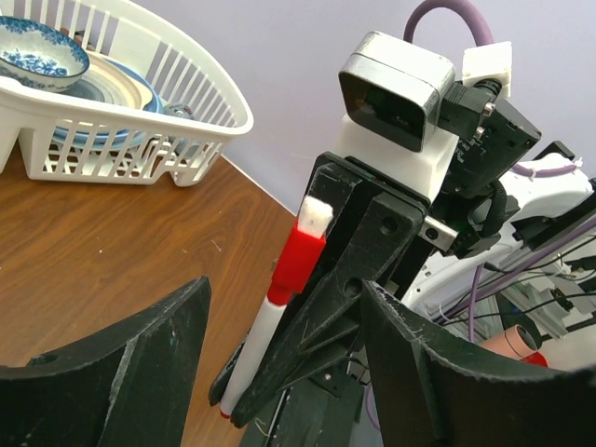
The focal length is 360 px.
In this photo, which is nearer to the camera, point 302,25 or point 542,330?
point 302,25

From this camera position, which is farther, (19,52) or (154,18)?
(154,18)

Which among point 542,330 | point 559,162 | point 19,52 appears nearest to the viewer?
point 559,162

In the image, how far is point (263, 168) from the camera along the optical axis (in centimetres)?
84.2

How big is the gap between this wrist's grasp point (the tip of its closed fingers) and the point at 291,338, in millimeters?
31

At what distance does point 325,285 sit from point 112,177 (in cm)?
47.6

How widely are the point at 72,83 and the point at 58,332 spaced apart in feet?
1.075

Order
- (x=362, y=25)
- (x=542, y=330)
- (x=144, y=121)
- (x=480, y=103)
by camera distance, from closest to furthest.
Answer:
(x=480, y=103), (x=144, y=121), (x=362, y=25), (x=542, y=330)

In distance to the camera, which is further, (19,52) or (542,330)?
(542,330)

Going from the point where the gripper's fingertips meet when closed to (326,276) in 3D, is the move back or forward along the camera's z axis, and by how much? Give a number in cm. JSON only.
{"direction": "forward", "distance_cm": 2.3}

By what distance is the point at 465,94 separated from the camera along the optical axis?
0.463 ft

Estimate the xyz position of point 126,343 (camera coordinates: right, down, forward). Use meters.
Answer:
(-0.040, 0.026, 0.081)

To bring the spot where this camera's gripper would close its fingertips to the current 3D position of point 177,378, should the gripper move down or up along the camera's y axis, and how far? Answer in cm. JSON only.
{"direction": "down", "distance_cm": 2.1}

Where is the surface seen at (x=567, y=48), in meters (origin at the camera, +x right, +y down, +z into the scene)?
(0.423, -0.285, 0.576)

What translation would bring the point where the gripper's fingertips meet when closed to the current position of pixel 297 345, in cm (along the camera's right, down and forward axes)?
(0.5, 2.9, 1.5)

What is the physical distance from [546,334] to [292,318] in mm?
1469

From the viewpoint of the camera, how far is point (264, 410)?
1.577ft

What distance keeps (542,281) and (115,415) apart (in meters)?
1.515

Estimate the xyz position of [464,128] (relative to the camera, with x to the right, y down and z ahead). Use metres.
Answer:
(0.067, -0.041, 0.151)

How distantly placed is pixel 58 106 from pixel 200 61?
354 millimetres

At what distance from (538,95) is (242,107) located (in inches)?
20.12

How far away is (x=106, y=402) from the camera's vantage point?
0.069m

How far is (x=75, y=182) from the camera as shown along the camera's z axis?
20.40 inches

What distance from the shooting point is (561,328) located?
1251 millimetres

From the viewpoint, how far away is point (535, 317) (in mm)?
1267

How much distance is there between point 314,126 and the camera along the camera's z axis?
2.490 feet

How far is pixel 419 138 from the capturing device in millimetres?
157
